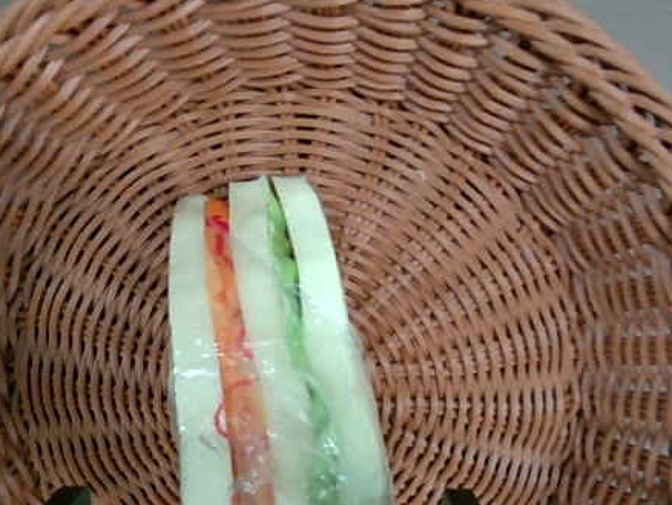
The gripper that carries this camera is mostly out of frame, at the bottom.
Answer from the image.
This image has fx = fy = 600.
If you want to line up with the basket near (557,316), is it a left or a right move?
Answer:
right
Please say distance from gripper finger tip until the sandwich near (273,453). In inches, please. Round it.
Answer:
~1 in
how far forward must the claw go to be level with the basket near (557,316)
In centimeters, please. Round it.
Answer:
~6 cm
